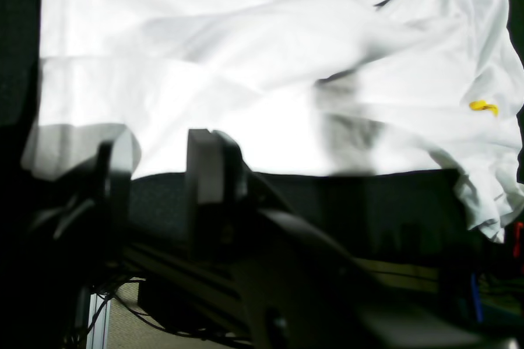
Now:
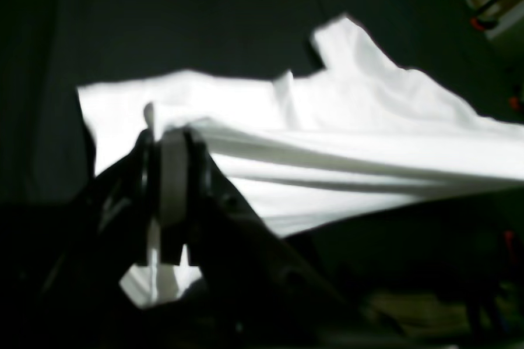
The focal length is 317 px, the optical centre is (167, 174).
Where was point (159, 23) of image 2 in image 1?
out of view
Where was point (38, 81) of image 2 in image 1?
out of view
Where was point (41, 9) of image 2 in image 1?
out of view
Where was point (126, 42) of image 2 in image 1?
out of view
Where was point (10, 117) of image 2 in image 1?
out of view
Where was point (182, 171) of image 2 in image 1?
moved
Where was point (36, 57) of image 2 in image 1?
out of view
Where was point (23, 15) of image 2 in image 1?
out of view
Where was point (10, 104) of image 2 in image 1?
out of view
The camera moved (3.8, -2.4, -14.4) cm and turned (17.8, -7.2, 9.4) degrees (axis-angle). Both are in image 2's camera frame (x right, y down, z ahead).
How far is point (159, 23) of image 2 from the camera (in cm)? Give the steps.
In image 1: out of view, so can't triangulate
Depth ≈ 44.5 cm
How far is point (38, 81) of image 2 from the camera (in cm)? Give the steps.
In image 1: out of view, so can't triangulate
Depth ≈ 34.8 cm
